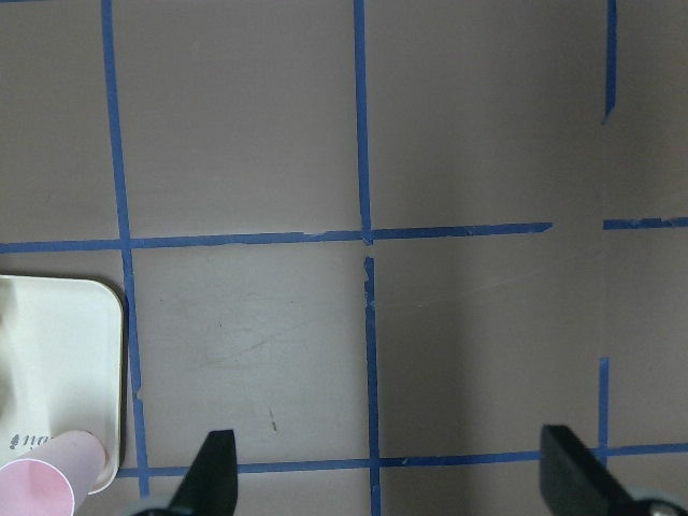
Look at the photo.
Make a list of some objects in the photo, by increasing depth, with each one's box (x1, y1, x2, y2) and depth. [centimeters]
- pink cup: [0, 431, 105, 516]; 48.1 cm
- white tray: [0, 275, 123, 493]; 50.3 cm

